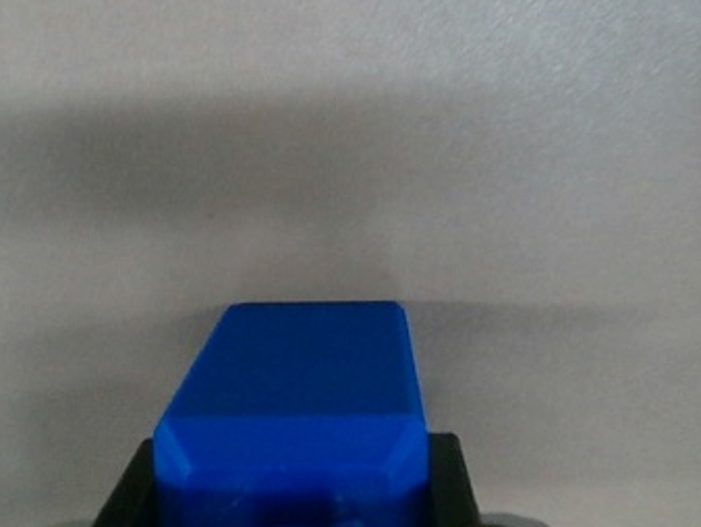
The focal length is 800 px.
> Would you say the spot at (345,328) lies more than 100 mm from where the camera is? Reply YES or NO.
YES
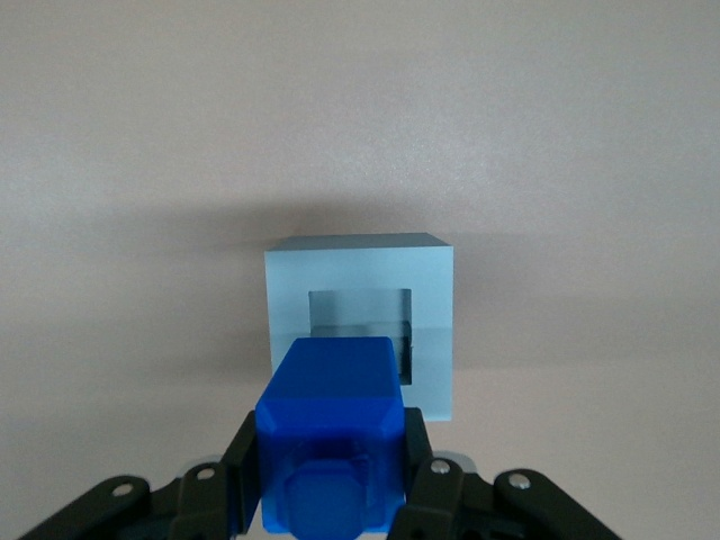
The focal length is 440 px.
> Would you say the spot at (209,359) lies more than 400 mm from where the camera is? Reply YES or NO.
NO
